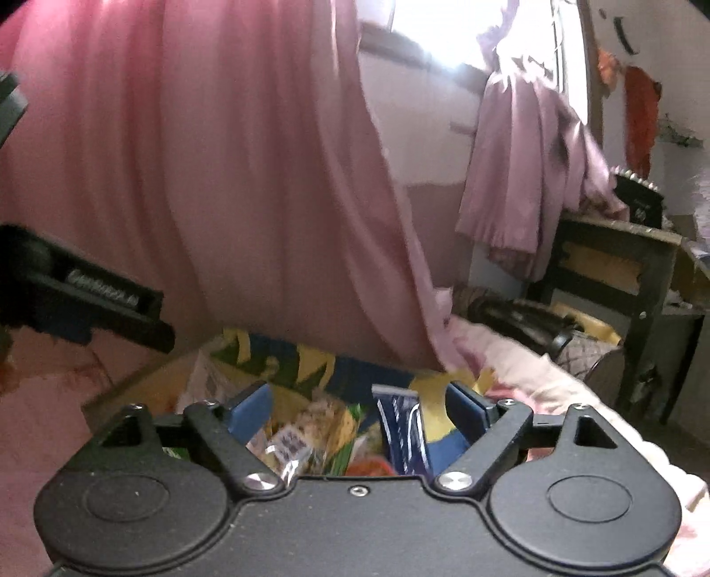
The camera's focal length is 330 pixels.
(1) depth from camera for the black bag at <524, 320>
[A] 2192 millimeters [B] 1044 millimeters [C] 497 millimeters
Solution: [C]
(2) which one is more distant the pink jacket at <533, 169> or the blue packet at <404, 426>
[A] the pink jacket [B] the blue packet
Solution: [A]
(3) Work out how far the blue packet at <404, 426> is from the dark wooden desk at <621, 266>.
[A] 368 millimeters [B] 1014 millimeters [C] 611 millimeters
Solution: [C]
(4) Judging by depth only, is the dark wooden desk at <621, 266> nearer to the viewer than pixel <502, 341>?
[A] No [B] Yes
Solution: [A]
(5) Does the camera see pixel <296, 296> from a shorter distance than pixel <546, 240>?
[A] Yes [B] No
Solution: [A]
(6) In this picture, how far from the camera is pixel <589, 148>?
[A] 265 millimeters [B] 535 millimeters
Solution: [B]
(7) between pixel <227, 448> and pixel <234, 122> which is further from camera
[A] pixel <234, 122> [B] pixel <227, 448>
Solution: [A]
